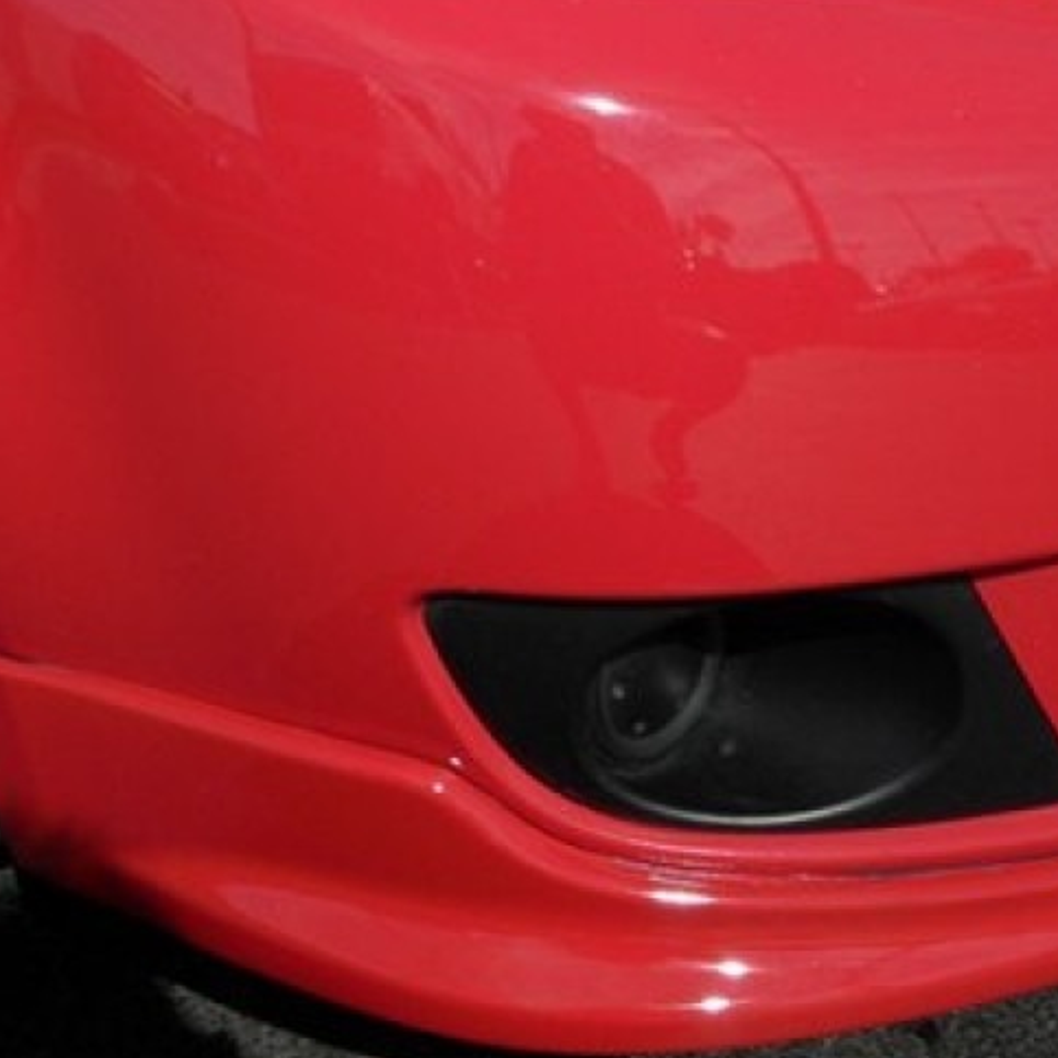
How far does the black fog light bezel lie from the point of view of this shot?

approx. 1.61 m

